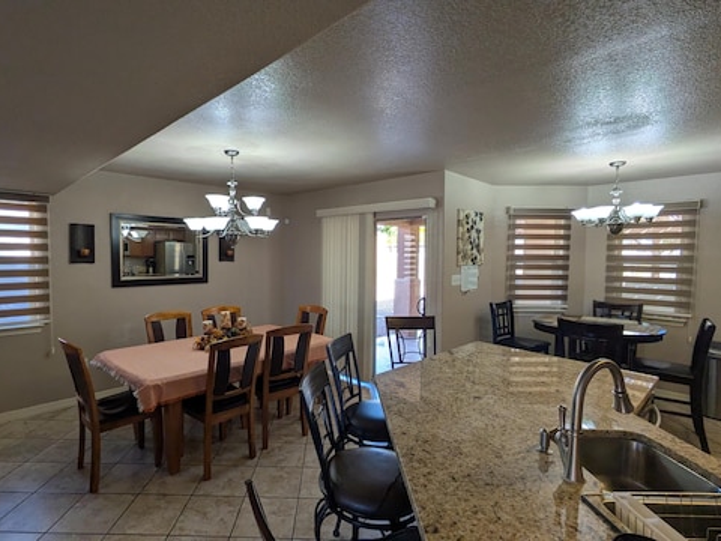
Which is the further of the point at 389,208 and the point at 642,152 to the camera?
the point at 389,208

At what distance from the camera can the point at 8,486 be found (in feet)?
7.99

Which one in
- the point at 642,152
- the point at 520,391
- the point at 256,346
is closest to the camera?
the point at 520,391

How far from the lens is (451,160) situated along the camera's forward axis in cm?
350

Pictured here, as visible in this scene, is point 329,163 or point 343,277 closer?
point 329,163

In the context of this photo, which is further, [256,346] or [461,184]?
[461,184]

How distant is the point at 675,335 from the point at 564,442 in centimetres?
404

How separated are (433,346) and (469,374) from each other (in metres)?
1.71

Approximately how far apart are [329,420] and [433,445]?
0.64m

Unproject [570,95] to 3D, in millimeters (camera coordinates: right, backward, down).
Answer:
(1016, -2150, -859)

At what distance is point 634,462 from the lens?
61.0 inches

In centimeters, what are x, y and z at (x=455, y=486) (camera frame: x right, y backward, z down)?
(26, -120, 61)

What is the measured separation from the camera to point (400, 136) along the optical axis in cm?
276

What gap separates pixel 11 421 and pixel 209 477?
2.13 metres

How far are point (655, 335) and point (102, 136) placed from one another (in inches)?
167

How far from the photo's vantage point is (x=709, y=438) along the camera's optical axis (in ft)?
12.0

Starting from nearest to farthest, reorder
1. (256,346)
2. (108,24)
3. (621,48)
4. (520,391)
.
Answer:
(108,24) → (621,48) → (520,391) → (256,346)

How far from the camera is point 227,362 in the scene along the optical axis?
106 inches

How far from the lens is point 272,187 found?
481 centimetres

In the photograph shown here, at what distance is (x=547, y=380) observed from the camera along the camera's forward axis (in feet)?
7.30

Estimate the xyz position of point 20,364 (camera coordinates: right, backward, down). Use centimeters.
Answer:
(-300, -341, 83)

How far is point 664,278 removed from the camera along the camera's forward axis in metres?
4.57

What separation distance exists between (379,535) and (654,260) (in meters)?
4.07
